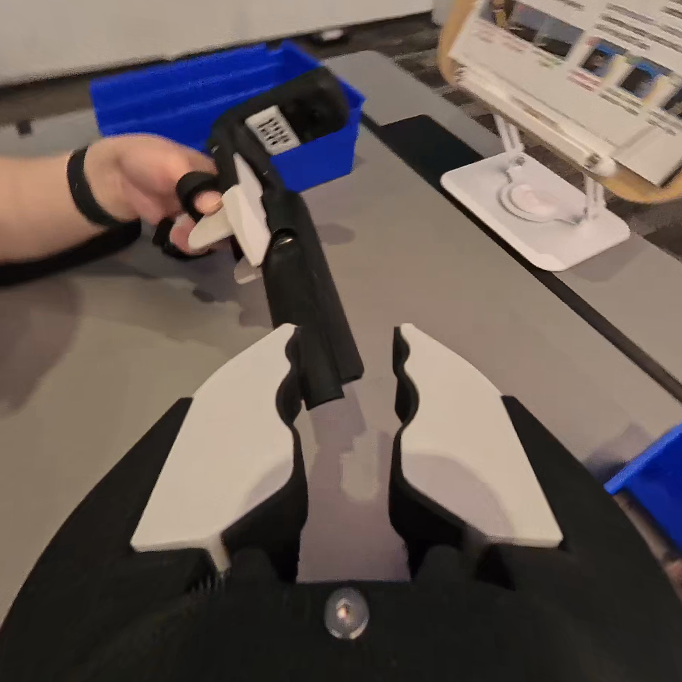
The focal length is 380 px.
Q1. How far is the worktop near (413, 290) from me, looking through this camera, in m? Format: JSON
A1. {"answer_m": 0.433}

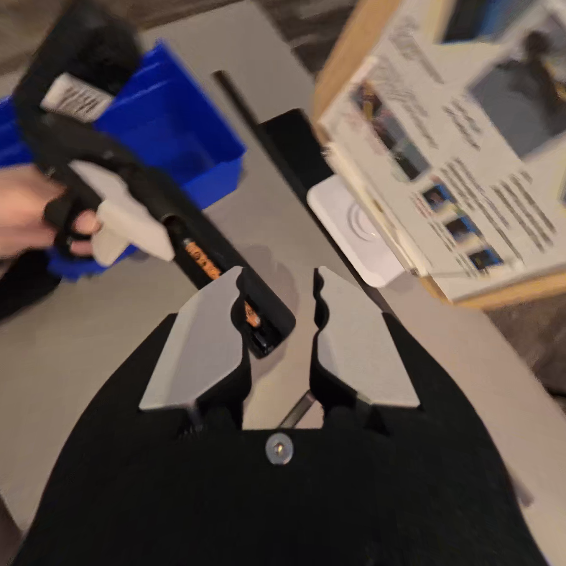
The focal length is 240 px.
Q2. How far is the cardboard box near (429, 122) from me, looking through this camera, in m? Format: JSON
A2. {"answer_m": 0.235}

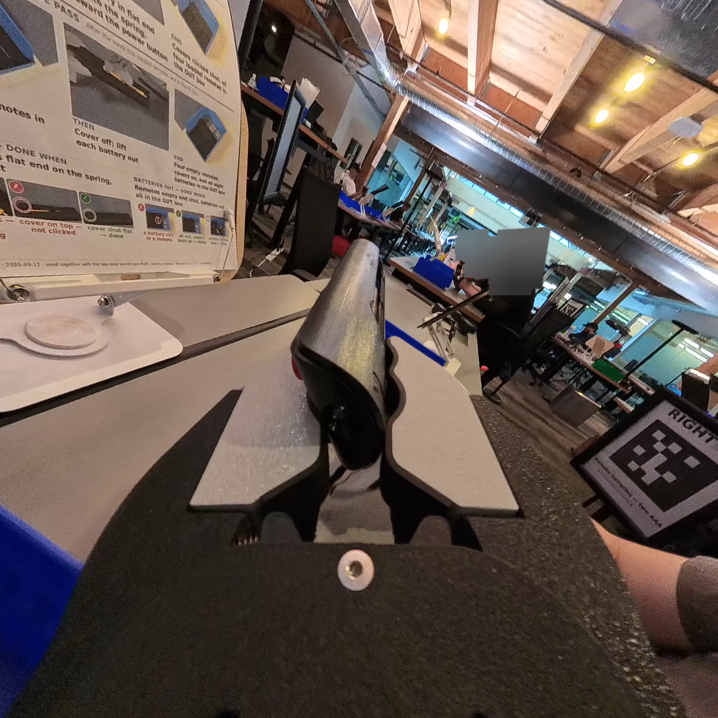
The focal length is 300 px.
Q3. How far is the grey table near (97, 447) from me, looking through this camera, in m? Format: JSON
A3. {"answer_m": 0.293}

